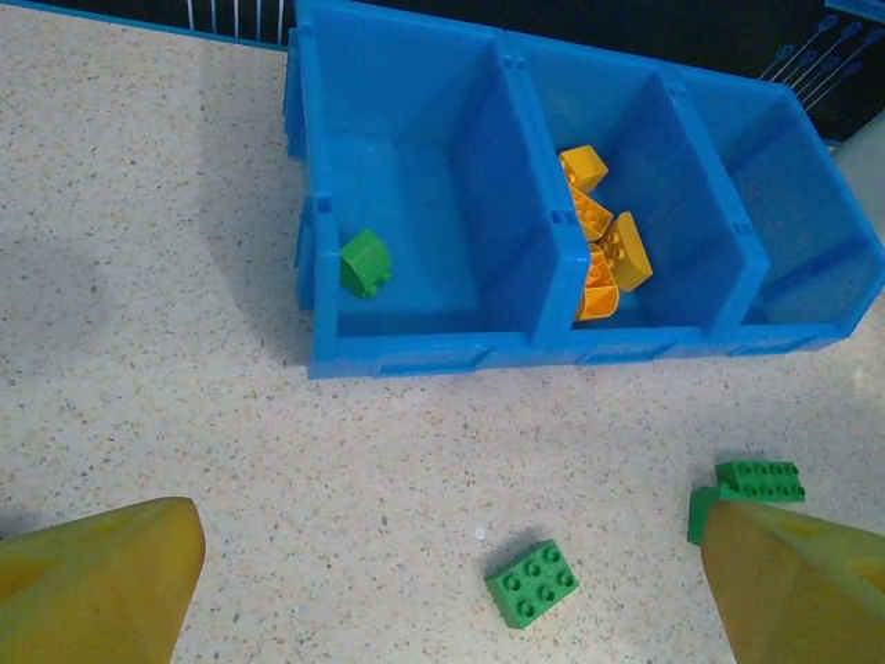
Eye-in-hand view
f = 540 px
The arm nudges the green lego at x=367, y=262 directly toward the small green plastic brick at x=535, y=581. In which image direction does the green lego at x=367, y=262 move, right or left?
Right
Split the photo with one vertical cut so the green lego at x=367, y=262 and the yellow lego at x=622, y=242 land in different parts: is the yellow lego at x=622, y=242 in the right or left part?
Right
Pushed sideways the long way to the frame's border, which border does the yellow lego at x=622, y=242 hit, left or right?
Left
